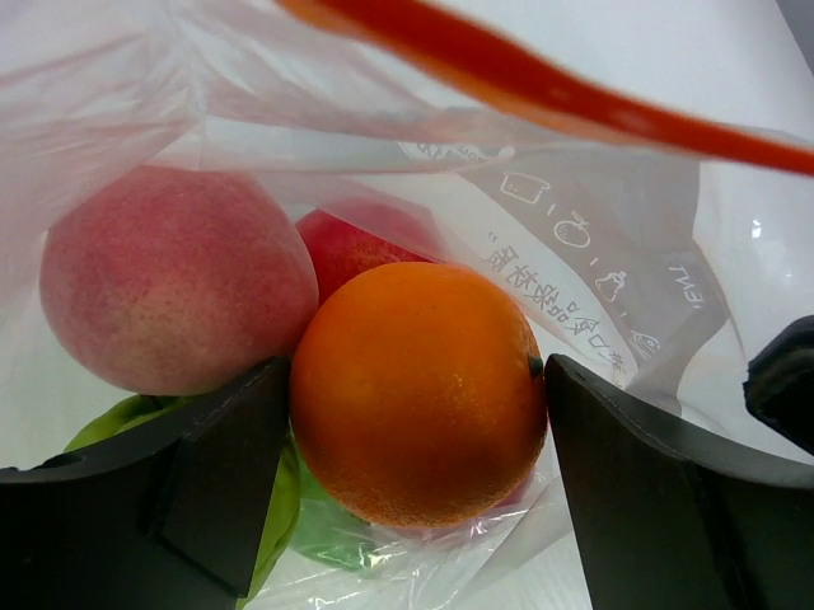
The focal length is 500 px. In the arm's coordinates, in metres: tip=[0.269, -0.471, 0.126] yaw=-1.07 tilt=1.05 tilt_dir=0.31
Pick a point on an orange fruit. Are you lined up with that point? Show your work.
Orange fruit: at (420, 420)
Spot straight below the gripper: (416, 369)
Offset right in the picture ≈ -0.009 m
Offset up in the picture ≈ -0.012 m
Picture right, in the arm's axes = (cos(yaw), sin(yaw)) = (cos(-1.07), sin(-1.07)) = (0.480, -0.877)
Picture up, in the arm's axes = (-sin(yaw), cos(yaw)) = (0.877, 0.480)
Move = offset right × picture right + offset up × picture up = -0.009 × (0.480, -0.877) + (-0.012) × (0.877, 0.480) = (-0.015, 0.002) m
New position = tip + move = (0.269, -0.471) + (-0.015, 0.002) = (0.254, -0.469) m
Distance to move = √((-0.015)² + 0.002²) = 0.015 m
Lined up (within 0.02 m)? 0.015 < 0.02, so yes
